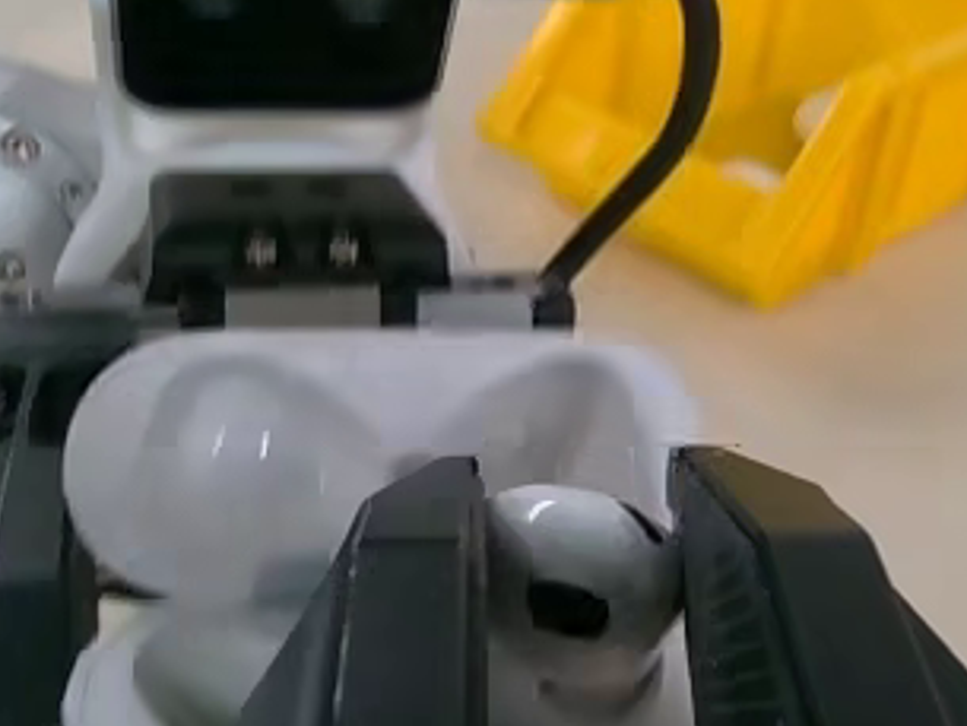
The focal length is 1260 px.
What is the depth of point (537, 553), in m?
0.095
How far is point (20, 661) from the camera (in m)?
0.112
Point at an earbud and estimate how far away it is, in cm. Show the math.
Position in the image: (584, 572)
Endpoints: (583, 489), (583, 711)
Span in pixels = 711 - 489 = 222 px
True span ≈ 1.7 cm
Depth = focal length × true span / span in pixels = 1260 × 1.7 / 222 = 9.6 cm
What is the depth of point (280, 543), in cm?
10.7
